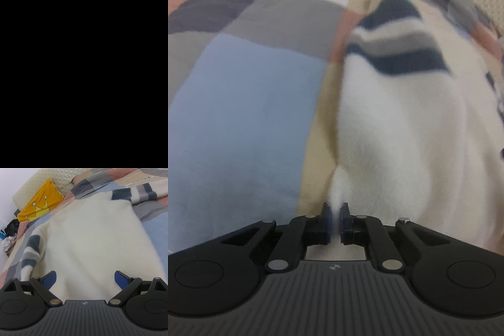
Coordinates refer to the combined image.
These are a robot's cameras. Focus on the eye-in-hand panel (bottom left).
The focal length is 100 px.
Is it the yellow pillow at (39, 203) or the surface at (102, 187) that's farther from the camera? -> That's the yellow pillow at (39, 203).
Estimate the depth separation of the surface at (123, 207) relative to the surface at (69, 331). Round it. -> Roughly 0.24 metres farther from the camera.
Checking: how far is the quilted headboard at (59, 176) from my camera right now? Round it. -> It's about 0.88 metres away.
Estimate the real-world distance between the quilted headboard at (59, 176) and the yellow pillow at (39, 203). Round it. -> That's roughly 0.37 metres.
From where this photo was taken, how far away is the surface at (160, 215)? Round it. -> It's roughly 0.21 metres from the lens.
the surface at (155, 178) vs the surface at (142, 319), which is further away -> The farther one is the surface at (155, 178).
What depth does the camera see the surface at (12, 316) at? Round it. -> About 0.04 metres.
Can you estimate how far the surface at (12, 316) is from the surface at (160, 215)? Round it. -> 0.33 metres
